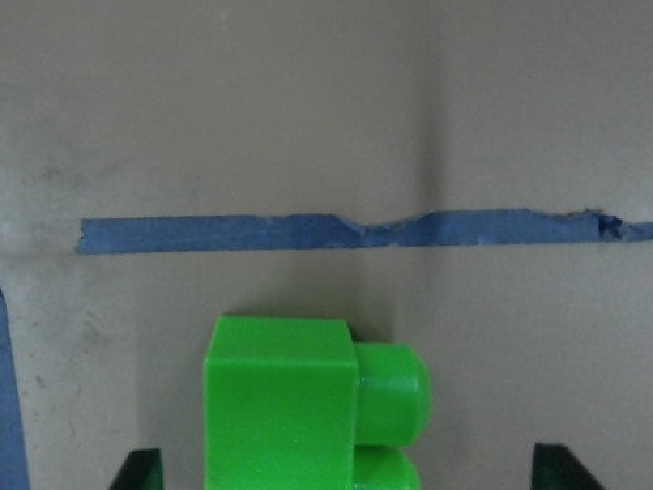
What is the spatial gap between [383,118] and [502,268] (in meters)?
0.055

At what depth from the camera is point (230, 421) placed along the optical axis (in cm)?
14.9

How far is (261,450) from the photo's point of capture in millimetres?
151

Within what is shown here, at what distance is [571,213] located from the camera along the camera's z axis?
0.175 metres

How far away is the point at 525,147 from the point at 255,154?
75 millimetres

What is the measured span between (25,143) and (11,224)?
0.024 meters

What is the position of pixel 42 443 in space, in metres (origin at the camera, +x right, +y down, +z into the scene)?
(-0.088, 0.061, 0.184)

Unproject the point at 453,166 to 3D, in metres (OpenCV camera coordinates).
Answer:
(0.035, -0.022, 0.171)

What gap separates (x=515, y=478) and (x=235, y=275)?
109 millimetres

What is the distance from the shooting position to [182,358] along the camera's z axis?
180 millimetres

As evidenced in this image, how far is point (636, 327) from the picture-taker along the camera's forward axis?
7.24 inches

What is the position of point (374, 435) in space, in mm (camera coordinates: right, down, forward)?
(12, 50, 160)

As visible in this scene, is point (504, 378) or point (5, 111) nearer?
point (5, 111)

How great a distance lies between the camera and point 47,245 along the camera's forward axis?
0.170 meters

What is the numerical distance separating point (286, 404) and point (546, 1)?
0.124 metres

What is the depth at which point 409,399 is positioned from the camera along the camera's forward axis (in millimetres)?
158

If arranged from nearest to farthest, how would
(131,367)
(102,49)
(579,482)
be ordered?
1. (579,482)
2. (102,49)
3. (131,367)

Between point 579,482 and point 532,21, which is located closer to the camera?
point 579,482

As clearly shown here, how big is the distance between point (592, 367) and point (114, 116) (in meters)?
0.157

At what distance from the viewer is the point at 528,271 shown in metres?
0.178

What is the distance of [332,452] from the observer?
0.152 metres

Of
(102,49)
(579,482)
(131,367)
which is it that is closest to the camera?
(579,482)

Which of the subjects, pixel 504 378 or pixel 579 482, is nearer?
pixel 579 482
